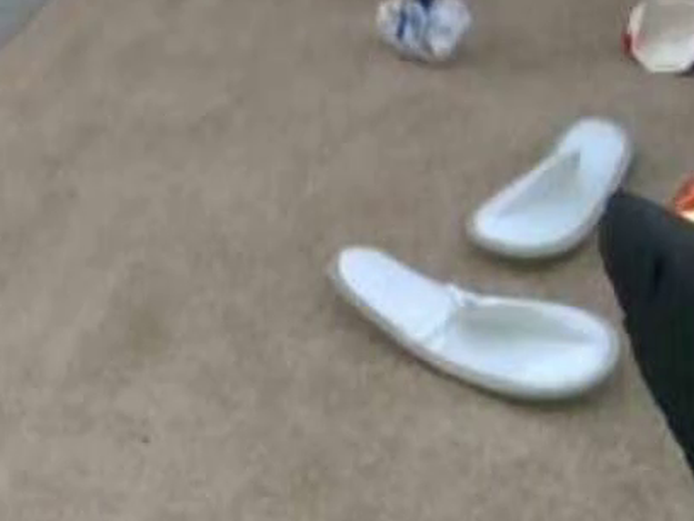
Give the 3D distance separating the point at <579, 157> and the point at <92, 443>. I need it in cm. 55.7 centimeters
Range to the point at <167, 515>, in cm? 66.4 centimeters
Which is closest to the camera between the point at <106, 48> and the point at <579, 157>? The point at <579, 157>
What is the distance between the camera and the point at <56, 218>, in cm? 100.9 centimeters
How far does the camera sit from the point at <424, 82>, in cm? 121.8 centimeters
